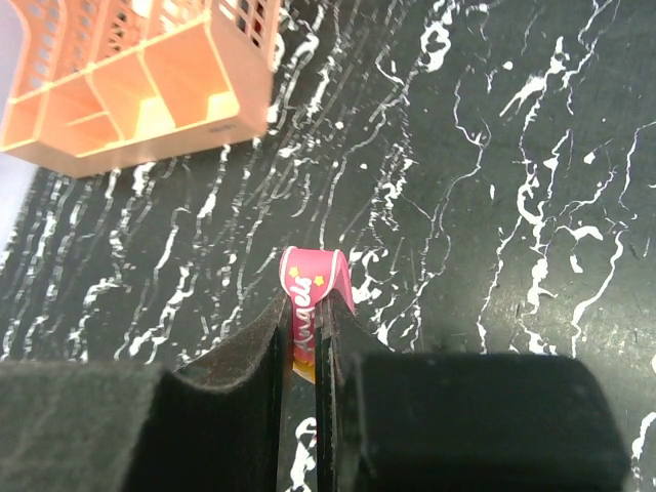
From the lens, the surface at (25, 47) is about 49.1cm away.
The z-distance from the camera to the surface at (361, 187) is 32.4cm.
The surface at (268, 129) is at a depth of 38.8cm.
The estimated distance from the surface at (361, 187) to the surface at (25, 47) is 47.7cm.
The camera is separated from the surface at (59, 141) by 44.7cm.
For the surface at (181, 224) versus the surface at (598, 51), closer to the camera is the surface at (598, 51).
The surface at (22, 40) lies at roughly 57.1cm from the camera.
